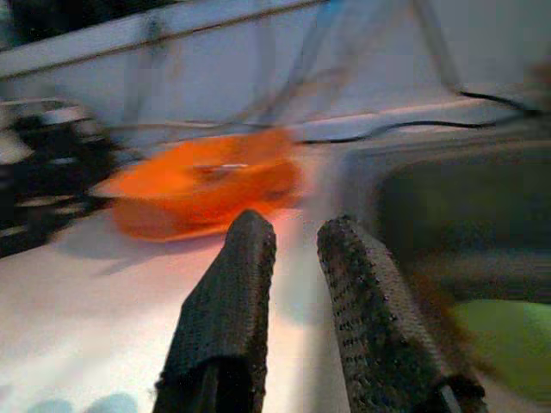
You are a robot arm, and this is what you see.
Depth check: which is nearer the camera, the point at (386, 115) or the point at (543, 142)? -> point at (543, 142)
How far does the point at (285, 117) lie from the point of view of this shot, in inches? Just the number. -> 20.8
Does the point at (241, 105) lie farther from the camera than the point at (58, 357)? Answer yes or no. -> yes
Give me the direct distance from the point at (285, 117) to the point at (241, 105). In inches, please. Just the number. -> 2.7
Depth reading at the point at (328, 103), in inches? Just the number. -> 20.1
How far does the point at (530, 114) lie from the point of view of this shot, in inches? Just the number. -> 17.3
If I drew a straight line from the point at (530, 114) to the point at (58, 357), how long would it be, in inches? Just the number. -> 21.9
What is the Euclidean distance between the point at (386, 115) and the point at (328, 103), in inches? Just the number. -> 3.4
